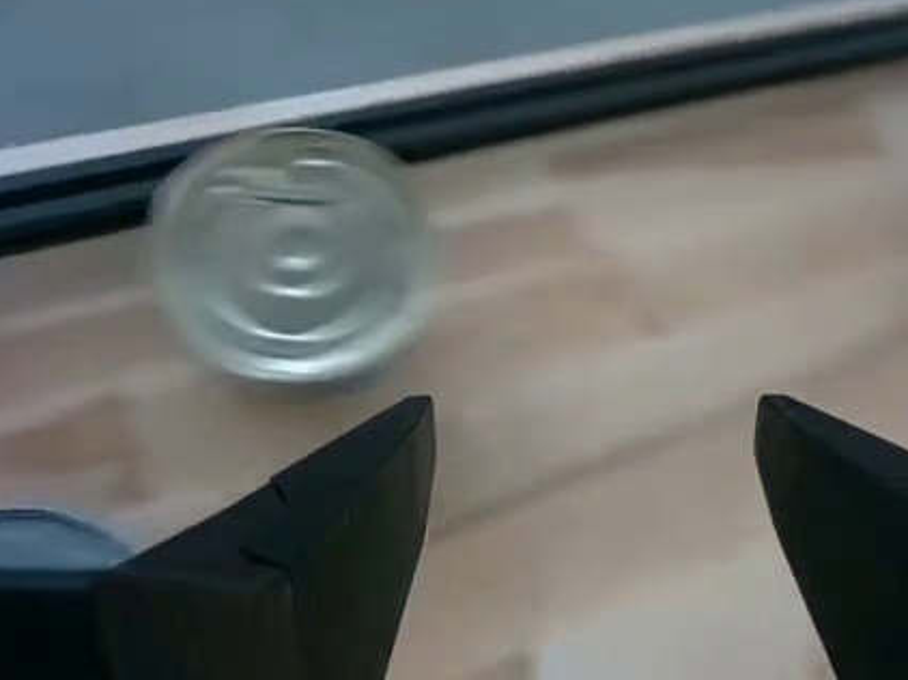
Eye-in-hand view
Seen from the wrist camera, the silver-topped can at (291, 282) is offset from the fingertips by 87 millimeters left.
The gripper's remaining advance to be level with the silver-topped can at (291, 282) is 107 millimeters.
